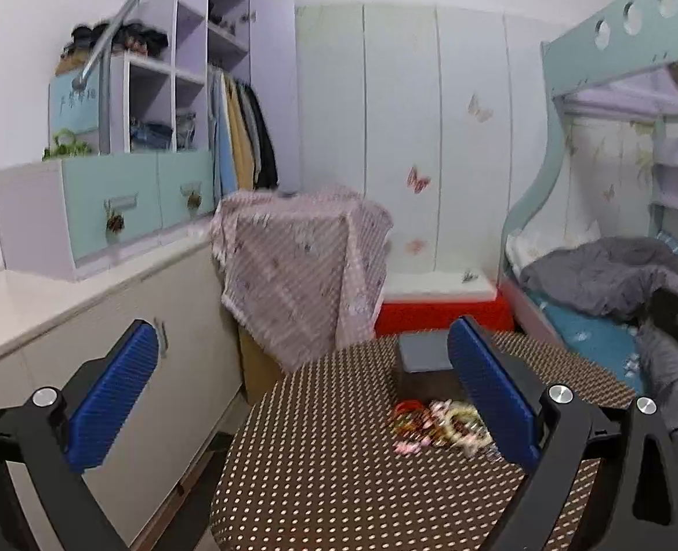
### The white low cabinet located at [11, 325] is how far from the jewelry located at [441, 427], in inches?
27.5 in.

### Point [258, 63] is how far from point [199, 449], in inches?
68.9 in.

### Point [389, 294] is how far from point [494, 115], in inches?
41.7 in.

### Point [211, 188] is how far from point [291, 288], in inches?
19.1 in.

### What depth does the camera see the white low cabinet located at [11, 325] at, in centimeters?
43.4 cm.

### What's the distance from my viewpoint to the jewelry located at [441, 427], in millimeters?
396 mm.

